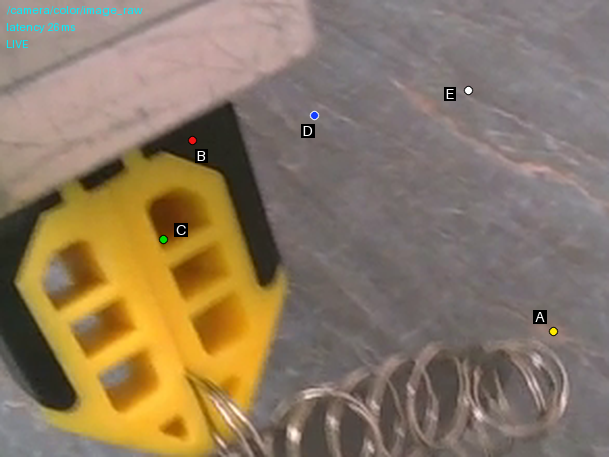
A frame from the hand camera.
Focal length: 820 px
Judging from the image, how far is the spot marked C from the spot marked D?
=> My estimate is 33.6 centimeters.
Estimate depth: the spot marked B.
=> Depth: 13.7 centimeters.
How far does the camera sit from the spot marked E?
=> The camera is 50.6 centimeters from the spot marked E.
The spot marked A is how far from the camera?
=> Maybe 39.9 centimeters.
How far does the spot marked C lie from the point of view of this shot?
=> Around 14.2 centimeters.
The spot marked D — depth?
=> Around 47.0 centimeters.
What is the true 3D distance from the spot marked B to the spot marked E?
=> Roughly 39.4 centimeters.
